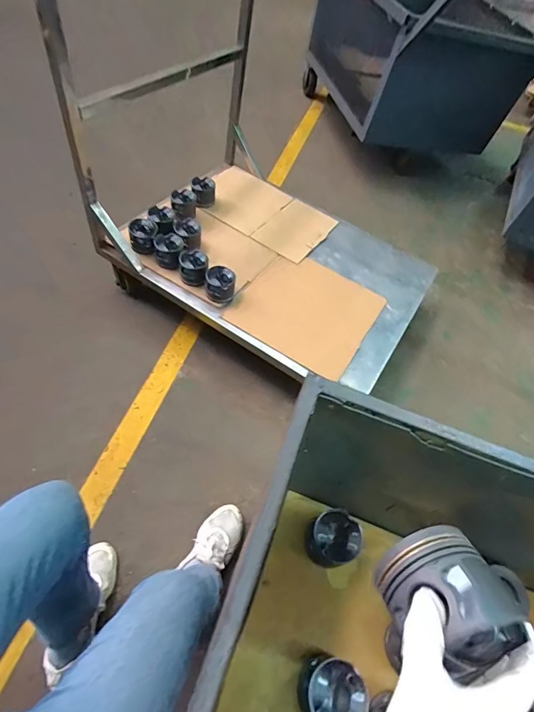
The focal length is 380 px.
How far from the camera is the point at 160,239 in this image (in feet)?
4.058

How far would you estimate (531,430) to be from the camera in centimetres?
126.0

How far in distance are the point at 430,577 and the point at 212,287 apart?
3.289 feet

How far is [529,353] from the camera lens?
1453 mm

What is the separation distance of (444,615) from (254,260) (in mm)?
1179

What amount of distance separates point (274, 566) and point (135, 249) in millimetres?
1045

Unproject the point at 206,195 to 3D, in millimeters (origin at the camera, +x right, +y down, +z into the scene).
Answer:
(-223, -591, 1398)

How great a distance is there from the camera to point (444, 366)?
137.6cm

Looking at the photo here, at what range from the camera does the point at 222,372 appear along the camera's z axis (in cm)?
126.4

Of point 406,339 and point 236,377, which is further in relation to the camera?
point 406,339

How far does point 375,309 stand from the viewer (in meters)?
1.266

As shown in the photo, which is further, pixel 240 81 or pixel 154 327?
pixel 240 81

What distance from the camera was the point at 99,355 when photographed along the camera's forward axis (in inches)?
50.50

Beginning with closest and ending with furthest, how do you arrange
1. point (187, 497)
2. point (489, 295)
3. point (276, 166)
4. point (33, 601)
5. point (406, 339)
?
point (33, 601) → point (187, 497) → point (406, 339) → point (489, 295) → point (276, 166)

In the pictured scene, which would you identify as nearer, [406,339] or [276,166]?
[406,339]

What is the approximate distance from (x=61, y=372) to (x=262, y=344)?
0.675 meters

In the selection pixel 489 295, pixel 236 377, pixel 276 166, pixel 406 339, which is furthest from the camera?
pixel 276 166

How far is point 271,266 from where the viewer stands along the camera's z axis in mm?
1324

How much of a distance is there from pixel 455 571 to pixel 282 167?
2226mm

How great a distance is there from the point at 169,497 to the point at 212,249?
2.708 feet

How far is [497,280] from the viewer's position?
1.734 metres

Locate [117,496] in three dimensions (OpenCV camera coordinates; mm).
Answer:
(-393, 370, 1000)

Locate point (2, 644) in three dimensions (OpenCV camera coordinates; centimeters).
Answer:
(-32.7, 35.8, 47.1)
